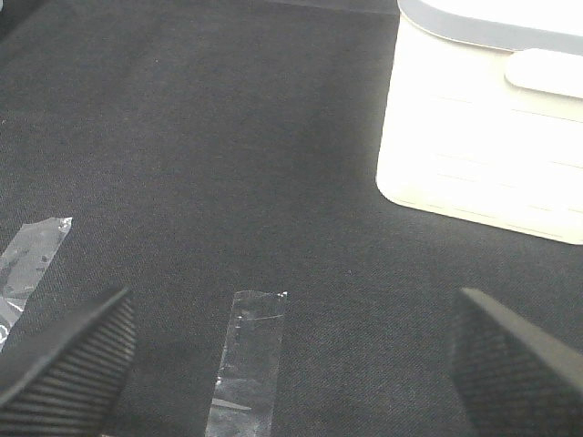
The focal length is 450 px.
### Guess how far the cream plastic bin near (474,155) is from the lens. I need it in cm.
32.8 cm

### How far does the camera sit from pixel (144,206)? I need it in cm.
41.5 cm

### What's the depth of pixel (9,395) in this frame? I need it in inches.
2.7 in

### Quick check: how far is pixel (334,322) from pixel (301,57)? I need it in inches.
13.9 in

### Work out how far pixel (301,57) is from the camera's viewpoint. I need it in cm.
57.1 cm

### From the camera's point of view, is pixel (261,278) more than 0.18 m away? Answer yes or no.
yes

